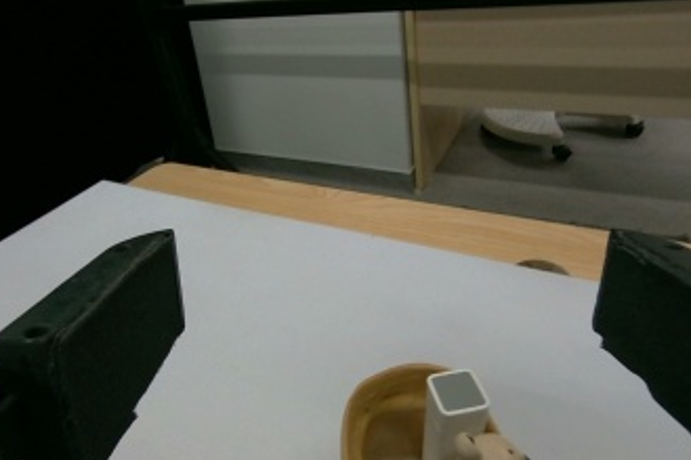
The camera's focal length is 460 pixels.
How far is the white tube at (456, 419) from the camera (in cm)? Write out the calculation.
True size ≈ 2.4 cm
Endpoints: (425, 419), (488, 419)
Size in pixels = 488 - 425 = 63 px
Depth = focal length · true size / size in pixels = 460 · 2.4 / 63 = 17.5 cm
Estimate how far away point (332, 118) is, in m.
1.608
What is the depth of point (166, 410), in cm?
30.0
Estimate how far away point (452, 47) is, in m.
1.318
